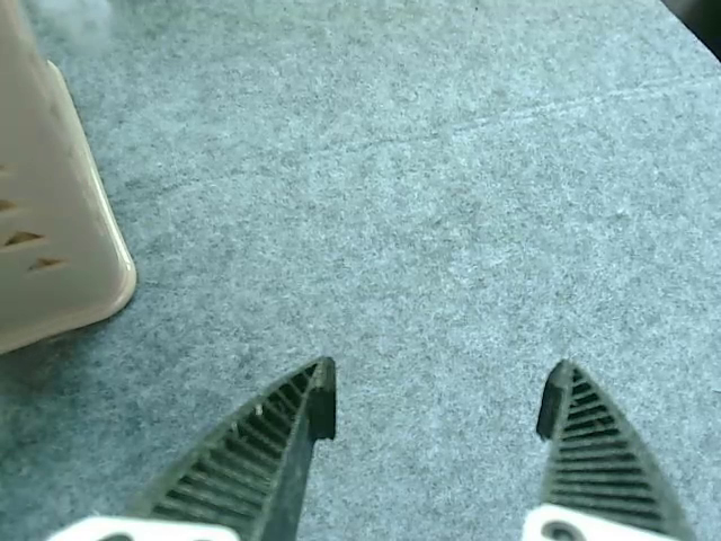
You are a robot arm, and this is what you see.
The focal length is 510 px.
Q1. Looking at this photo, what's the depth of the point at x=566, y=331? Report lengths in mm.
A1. roughly 244 mm

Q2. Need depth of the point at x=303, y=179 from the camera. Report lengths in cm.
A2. roughly 25 cm

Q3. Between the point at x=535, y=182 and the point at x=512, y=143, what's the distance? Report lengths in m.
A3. roughly 0.03 m

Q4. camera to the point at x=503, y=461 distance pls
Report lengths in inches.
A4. roughly 8 in

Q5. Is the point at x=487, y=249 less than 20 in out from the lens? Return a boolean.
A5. true

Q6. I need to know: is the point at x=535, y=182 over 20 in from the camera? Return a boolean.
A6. false

